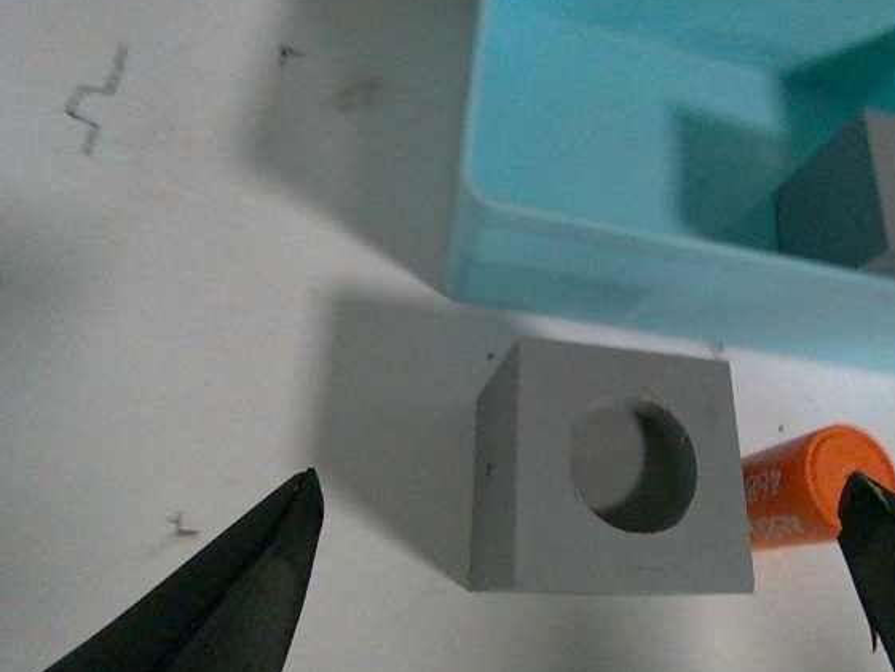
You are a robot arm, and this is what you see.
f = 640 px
| Own-frame vertical TCP shift toward the orange cylinder | Down |
